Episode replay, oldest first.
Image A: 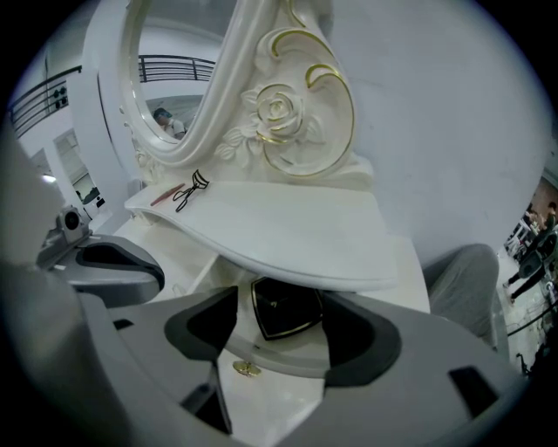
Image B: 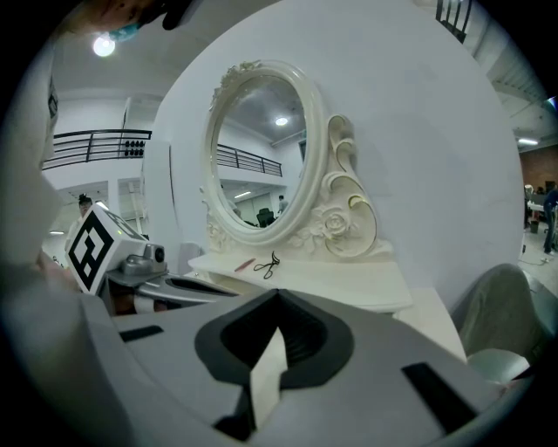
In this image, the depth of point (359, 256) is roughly two hundred fifty-seven millimetres.
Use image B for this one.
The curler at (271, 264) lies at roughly three hundred twenty-seven millimetres from the camera.
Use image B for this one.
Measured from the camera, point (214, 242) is five hundred sixty-one millimetres away.
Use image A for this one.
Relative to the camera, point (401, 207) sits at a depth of one hundred seventy millimetres.
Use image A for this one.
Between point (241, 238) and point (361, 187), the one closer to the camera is point (241, 238).
